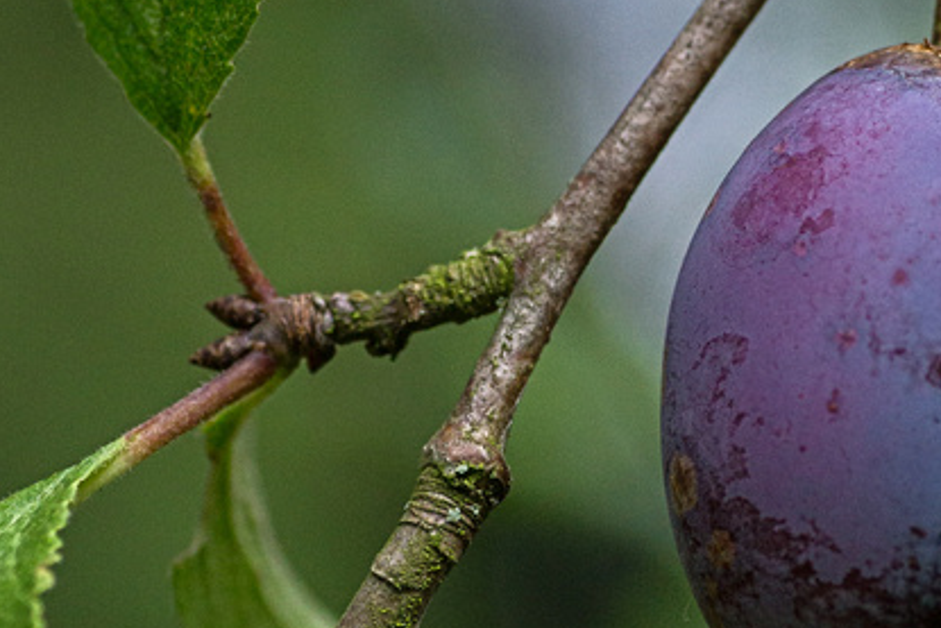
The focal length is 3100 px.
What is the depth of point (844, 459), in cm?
15.8
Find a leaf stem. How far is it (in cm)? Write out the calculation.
Position in the image: (198, 406)
Edge pixels: (91, 490), (277, 357)
Size in pixels = sqrt((277 - 91)^2 + (490 - 357)^2) = 229 px
Real size ≈ 1.3 cm
Distance from the camera = focal length * real size / size in pixels = 3100 * 1.3 / 229 = 17.6 cm
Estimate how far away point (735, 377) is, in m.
0.163
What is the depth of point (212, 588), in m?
0.198
